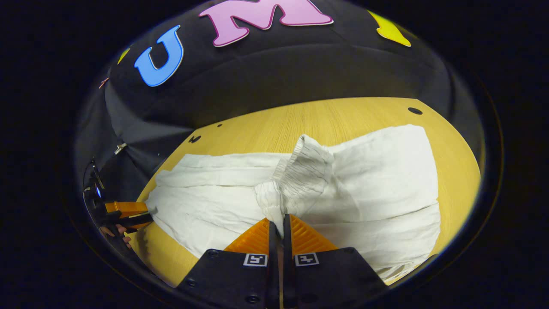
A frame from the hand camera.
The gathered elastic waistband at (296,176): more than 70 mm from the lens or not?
Yes

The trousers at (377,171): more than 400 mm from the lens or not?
No

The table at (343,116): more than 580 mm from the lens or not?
No

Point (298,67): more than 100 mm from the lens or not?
Yes

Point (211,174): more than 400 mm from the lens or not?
No

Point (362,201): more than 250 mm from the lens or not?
No

